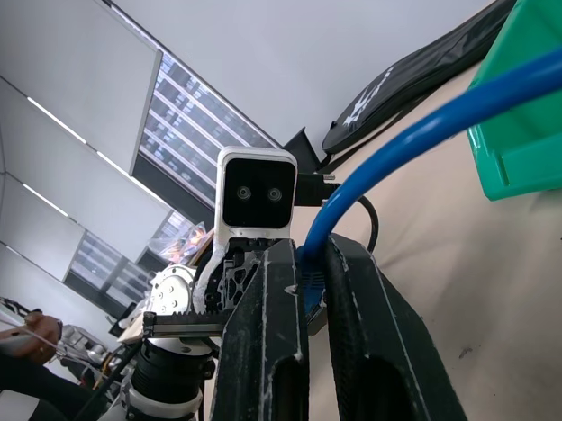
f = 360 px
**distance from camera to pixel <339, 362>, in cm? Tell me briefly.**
Around 6.7 centimeters.

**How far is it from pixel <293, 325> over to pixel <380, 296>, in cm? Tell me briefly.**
roughly 1.8 centimeters

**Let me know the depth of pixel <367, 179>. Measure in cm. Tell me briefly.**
I'd say 6.7 centimeters.

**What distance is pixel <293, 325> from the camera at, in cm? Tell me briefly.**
Roughly 6.1 centimeters.

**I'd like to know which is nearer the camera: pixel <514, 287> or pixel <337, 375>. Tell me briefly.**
pixel <337, 375>

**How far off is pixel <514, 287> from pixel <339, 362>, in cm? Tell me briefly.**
That's roughly 16.6 centimeters.

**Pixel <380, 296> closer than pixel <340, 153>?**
yes

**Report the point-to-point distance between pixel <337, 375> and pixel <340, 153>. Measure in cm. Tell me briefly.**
They're about 65.2 centimeters apart.

